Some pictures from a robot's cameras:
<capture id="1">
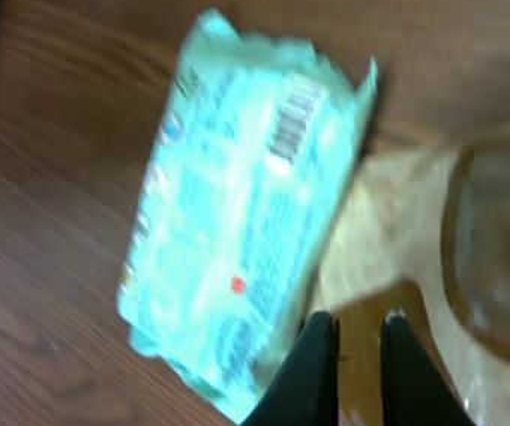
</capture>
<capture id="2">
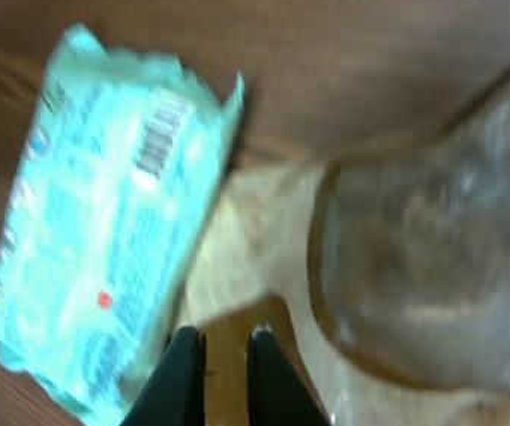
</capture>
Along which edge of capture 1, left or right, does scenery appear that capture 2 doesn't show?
left
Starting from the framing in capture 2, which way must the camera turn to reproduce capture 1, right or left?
left
